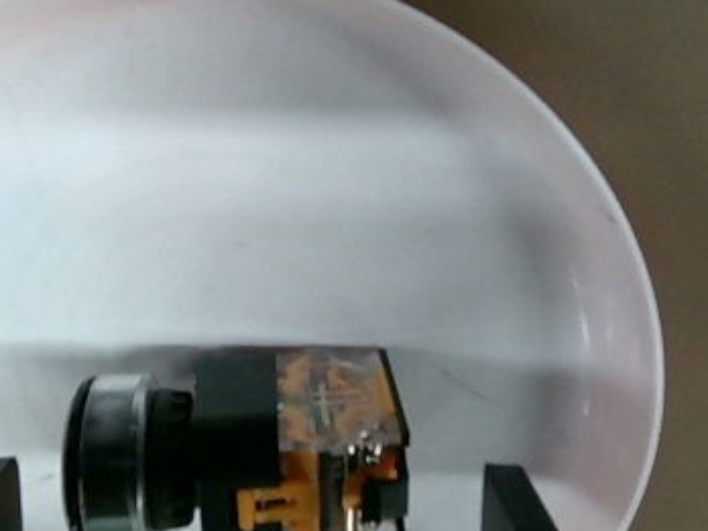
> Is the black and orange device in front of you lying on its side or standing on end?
It is lying on its side.
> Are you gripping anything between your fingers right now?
No, your fingers are open wide on either side of the black and orange device, and they don't appear to be touching it.
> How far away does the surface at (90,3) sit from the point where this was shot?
142 millimetres
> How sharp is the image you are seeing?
Slightly blurry and grainy
